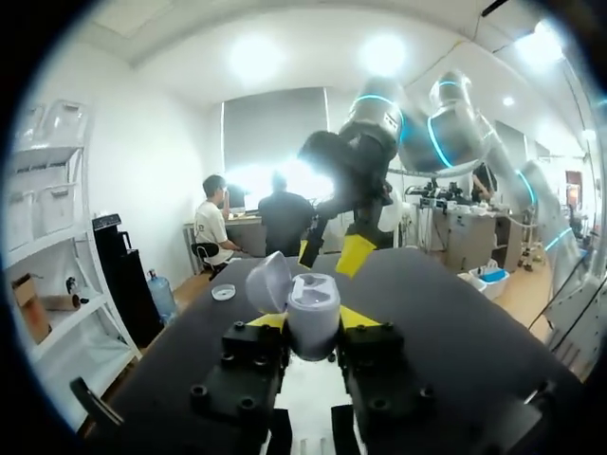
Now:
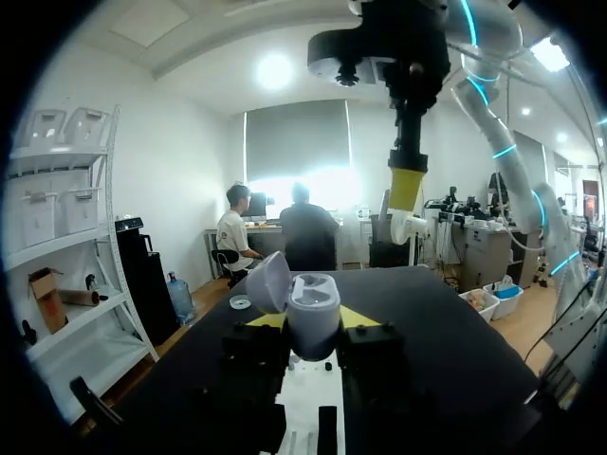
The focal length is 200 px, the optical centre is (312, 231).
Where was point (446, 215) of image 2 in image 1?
[427, 201]
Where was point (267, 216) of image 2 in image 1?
[246, 207]
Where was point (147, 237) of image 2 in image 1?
[125, 234]
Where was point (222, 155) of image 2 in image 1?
[199, 147]
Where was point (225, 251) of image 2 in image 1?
[204, 244]
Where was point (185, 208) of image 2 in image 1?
[163, 202]
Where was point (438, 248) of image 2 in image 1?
[420, 235]
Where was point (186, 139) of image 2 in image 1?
[163, 132]
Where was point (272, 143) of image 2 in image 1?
[250, 133]
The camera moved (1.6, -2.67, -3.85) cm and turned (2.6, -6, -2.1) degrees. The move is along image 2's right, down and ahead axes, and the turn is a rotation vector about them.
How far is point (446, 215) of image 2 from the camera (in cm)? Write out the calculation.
In image 1: (427, 201)
Lens distortion: too large to triangulate
Depth by eye ≈ 193.7 cm
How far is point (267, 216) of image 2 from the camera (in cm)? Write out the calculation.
In image 1: (246, 207)
Lens distortion: small
With the camera's turn undone = (246, 207) rotated by (-2.6, 6, 2.1) degrees = (269, 215)
Disparity in x = 269 - 267 = 2 px, too small to triangulate
Depth by eye ≈ 266.1 cm
